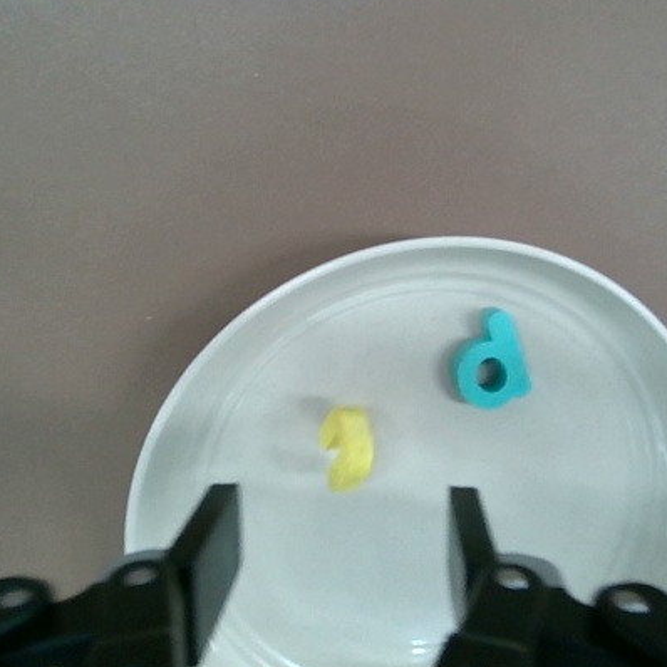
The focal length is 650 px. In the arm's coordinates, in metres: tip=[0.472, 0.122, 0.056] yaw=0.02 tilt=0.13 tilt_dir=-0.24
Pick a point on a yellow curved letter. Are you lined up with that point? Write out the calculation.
Yellow curved letter: pixel (347, 449)
Spot straight below the gripper: (336, 443)
Error right in the image ≈ 0.004 m
Error up in the image ≈ -0.002 m
Image right, in the arm's axes = (cos(yaw), sin(yaw)) = (cos(0.02), sin(0.02)) = (1.000, 0.020)
Image up, in the arm's axes = (-sin(yaw), cos(yaw)) = (-0.020, 1.000)
Move = error right × image right + error up × image up = 0.004 × (1.000, 0.020) + (-0.002) × (-0.020, 1.000) = (0.004, -0.002) m
Goal = tip + move = (0.472, 0.122) + (0.004, -0.002) = (0.476, 0.120) m
Distance to move = √(0.004² + (-0.002)²) = 0.004 m
Lined up (within 0.02 m)? 0.004 < 0.02, so yes
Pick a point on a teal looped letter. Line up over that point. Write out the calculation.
Teal looped letter: pixel (490, 364)
Spot straight below the gripper: (336, 443)
Error right in the image ≈ 0.053 m
Error up in the image ≈ 0.024 m
Image right, in the arm's axes = (cos(yaw), sin(yaw)) = (cos(0.02), sin(0.02)) = (1.000, 0.020)
Image up, in the arm's axes = (-sin(yaw), cos(yaw)) = (-0.020, 1.000)
Move = error right × image right + error up × image up = 0.053 × (1.000, 0.020) + 0.024 × (-0.020, 1.000) = (0.053, 0.025) m
Goal = tip + move = (0.472, 0.122) + (0.053, 0.025) = (0.525, 0.147) m
Distance to move = √(0.053² + 0.025²) = 0.059 m
Already lined up (within 0.02 m)? 0.059 ≥ 0.02, so no
